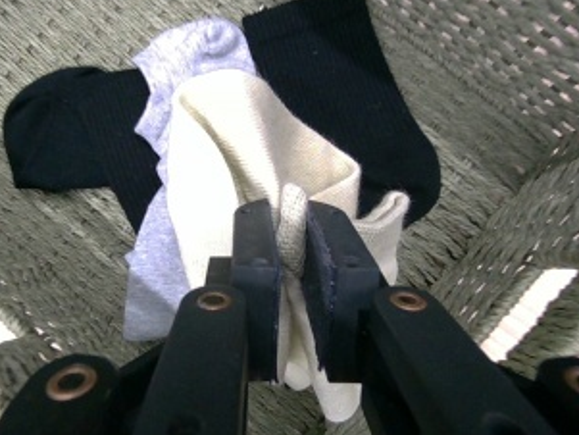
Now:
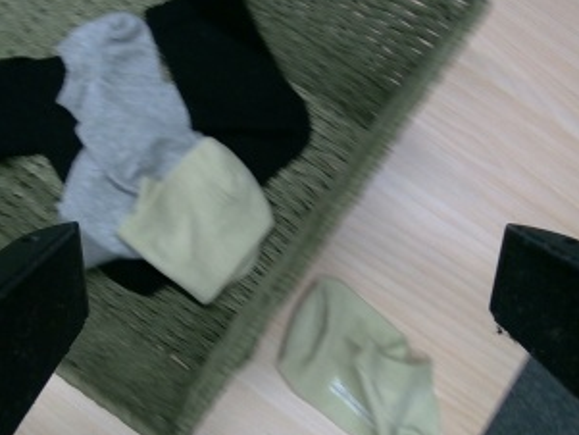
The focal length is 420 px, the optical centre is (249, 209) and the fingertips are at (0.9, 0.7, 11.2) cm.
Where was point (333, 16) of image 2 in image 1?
[497, 47]
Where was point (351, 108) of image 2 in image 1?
[490, 159]
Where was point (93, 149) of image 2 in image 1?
[175, 193]
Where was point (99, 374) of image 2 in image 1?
out of view
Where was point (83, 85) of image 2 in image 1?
[166, 111]
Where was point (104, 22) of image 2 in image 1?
[196, 30]
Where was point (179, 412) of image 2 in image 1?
out of view
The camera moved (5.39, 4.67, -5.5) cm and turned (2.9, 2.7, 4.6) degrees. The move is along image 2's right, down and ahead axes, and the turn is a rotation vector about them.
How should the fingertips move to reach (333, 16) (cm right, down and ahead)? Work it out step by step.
Same point in image 1: (497, 47)
Lens distortion: small
Corrected for the turn = (497, 47) rotated by (-2.9, -2.7, -4.6) degrees = (455, 57)
Shift in x = 455 - 333 = 122 px
Pixels from centre = 455 - 249 = 206 px
Depth = (focal length × move right - pixels from centre × move ahead) / shift = (420 × 5.39 - 206 × (-5.5)) / 122 = (2263.8 - (-1133)) / 122 = 3396.8 / 122 = 27.8 cm
Right of the camera = (x - centre x) × depth / focal length = (333 - 249) × 27.8 / 420 = 5.6 cm
Down from the camera = (y - centre y) × depth / focal length = (16 - 209) × 27.8 / 420 = -12.8 cm
Offset = (right, down, depth) - fingertips = (5.6, -12.8, 27.8) - (0.9, 0.7, 11.2) = (4.7, -13.5, 16.6) cm
Between the fingers? no
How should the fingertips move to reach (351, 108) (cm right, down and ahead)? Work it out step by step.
Same point in image 1: (490, 159)
Lens distortion: small
Corrected for the turn = (490, 159) rotated by (-2.9, -2.7, -4.6) degrees = (459, 164)
Shift in x = 459 - 351 = 108 px
Pixels from centre = 459 - 249 = 210 px
Depth = (focal length × move right - pixels from centre × move ahead) / shift = (420 × 5.39 - 210 × (-5.5)) / 108 = (2263.8 - (-1155)) / 108 = 3418.8 / 108 = 31.7 cm
Right of the camera = (x - centre x) × depth / focal length = (351 - 249) × 31.7 / 420 = 7.7 cm
Down from the camera = (y - centre y) × depth / focal length = (108 - 209) × 31.7 / 420 = -7.6 cm
Offset = (right, down, depth) - fingertips = (7.7, -7.6, 31.7) - (0.9, 0.7, 11.2) = (6.8, -8.3, 20.5) cm
Between the fingers? no
